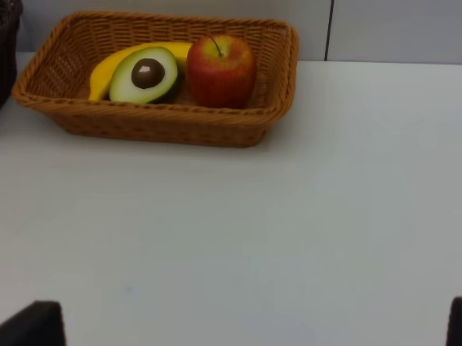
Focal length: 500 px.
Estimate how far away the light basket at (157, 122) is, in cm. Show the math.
Real size ≈ 30.0 cm
Opposite edges: (21, 71), (294, 85)
Size in the image = √((294 - 21)² + (85 - 71)²) = 273 px
Depth = focal length × real size / size in the image = 500 × 30.0 / 273 = 54.9 cm
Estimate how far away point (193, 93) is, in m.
0.580
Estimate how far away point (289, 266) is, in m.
0.466
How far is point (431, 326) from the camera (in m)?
0.429
